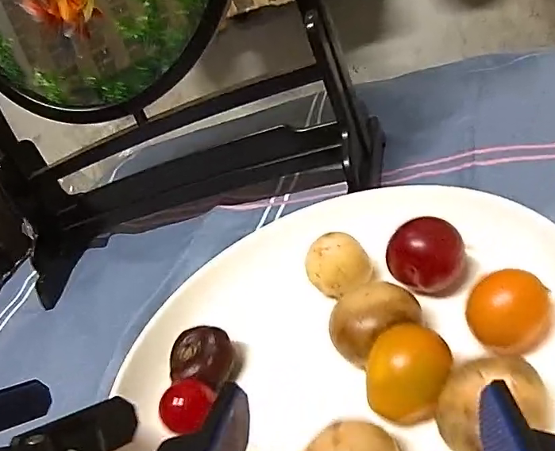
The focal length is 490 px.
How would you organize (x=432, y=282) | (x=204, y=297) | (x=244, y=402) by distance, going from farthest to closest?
(x=204, y=297)
(x=432, y=282)
(x=244, y=402)

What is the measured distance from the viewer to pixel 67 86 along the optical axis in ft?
1.32

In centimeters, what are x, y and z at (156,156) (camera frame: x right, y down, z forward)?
(-16.6, -9.4, 64.4)

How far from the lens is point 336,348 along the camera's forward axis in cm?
23.0

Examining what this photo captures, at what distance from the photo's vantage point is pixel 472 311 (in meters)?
0.20

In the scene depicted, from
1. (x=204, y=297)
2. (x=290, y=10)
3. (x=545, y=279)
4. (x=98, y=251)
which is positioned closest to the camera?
(x=545, y=279)

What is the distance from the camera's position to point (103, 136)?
1.33 metres

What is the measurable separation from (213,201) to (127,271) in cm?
10.7

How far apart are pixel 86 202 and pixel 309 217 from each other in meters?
0.27

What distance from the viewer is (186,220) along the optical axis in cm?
46.3

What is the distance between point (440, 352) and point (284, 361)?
10.1 cm

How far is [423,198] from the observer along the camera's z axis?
281 mm

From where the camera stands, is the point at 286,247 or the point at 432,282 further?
the point at 286,247

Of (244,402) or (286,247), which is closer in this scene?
(244,402)

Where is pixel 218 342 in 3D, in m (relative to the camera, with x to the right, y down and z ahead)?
(-0.033, 0.063, 0.260)

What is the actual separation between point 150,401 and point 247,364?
60mm

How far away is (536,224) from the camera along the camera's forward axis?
0.723ft

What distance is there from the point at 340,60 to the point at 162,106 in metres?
0.96

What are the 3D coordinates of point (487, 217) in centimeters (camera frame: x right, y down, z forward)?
(11.3, -0.6, 24.7)

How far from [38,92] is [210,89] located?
2.492 ft

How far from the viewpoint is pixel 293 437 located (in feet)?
0.71

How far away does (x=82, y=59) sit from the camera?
38.4 cm

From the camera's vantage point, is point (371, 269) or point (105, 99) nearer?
point (371, 269)
